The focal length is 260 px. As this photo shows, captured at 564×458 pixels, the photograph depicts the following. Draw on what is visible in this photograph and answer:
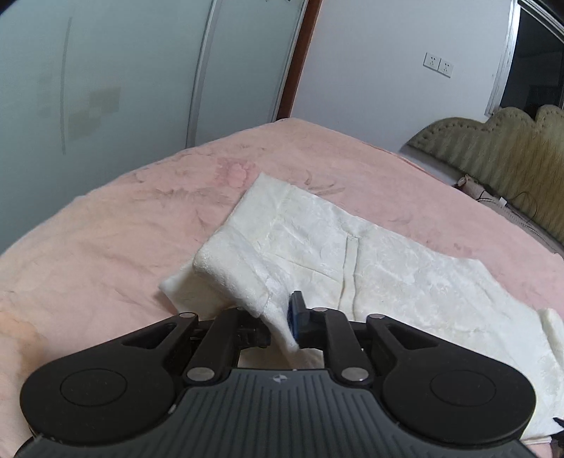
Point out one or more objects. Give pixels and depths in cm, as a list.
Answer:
- pink bed [105, 240]: 18.7 cm

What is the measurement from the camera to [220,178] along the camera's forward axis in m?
0.324

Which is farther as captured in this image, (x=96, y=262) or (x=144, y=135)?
(x=144, y=135)

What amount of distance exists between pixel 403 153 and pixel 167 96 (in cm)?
142.0

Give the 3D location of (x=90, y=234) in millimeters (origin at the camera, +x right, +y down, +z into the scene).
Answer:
(-162, -3, 186)

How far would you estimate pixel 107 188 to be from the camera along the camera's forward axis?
0.816 ft

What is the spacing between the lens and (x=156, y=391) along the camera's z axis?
2.05 inches

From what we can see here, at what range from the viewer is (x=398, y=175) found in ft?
2.085

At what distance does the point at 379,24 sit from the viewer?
1.162 meters

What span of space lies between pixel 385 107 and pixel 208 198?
158.1 cm

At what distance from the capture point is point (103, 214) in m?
0.211

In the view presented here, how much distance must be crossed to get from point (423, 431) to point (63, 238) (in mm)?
260

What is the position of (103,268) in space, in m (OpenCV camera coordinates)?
(-0.133, 0.023, 0.167)

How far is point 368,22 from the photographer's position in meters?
1.179

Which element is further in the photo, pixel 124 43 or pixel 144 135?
pixel 144 135

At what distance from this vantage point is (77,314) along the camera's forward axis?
132 mm

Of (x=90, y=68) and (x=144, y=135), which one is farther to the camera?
(x=144, y=135)

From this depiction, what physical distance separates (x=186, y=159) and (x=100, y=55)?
42.4 centimetres
